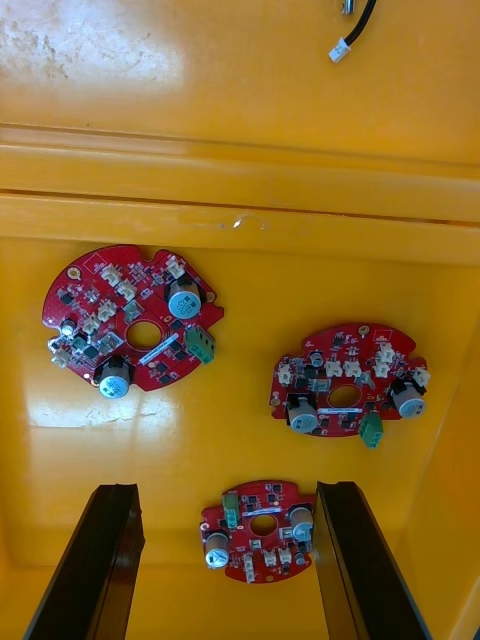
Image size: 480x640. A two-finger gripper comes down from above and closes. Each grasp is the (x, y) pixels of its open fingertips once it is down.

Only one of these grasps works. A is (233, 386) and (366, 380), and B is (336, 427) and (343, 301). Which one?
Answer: B

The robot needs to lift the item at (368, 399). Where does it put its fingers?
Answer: [[275, 329], [322, 431]]

